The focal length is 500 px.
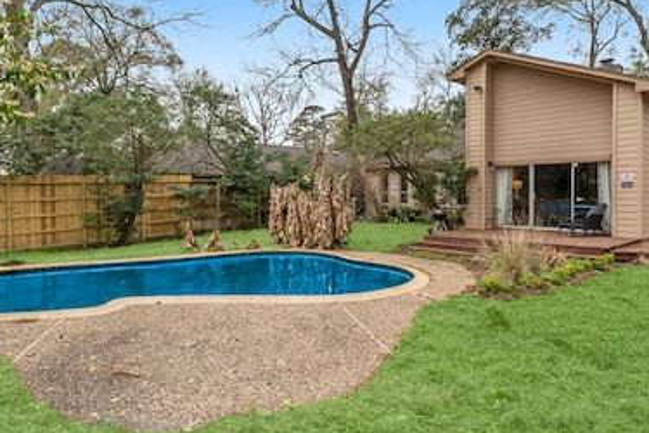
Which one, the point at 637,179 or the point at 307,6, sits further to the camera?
the point at 307,6

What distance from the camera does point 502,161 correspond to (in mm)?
13463

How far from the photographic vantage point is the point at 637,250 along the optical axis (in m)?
9.68

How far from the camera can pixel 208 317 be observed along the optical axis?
20.6ft

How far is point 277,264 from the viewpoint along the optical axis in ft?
38.8

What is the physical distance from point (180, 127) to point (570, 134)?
438 inches

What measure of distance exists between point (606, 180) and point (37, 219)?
572 inches

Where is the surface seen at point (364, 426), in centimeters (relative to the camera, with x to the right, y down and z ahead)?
(28, 144, 348)

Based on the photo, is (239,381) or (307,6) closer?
(239,381)

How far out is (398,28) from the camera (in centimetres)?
2269

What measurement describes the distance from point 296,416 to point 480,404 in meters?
1.37

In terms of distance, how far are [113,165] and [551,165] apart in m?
11.8

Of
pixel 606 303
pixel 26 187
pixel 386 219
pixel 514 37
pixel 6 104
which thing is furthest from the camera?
pixel 514 37

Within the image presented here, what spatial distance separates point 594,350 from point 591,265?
4.36 metres

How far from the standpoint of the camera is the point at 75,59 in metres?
20.4

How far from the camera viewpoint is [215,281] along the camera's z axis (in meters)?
10.1

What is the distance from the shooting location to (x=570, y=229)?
39.9 ft

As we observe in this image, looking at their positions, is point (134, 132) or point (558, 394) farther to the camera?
point (134, 132)

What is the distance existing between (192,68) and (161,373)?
862 inches

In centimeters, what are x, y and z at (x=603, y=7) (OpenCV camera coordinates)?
(1339, -1003, 2307)

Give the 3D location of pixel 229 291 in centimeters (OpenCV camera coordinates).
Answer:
(-170, 134, 920)

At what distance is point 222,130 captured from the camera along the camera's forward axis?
17.7 m

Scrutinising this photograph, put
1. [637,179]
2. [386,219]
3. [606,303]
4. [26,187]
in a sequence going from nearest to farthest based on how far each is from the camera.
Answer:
[606,303] → [637,179] → [26,187] → [386,219]
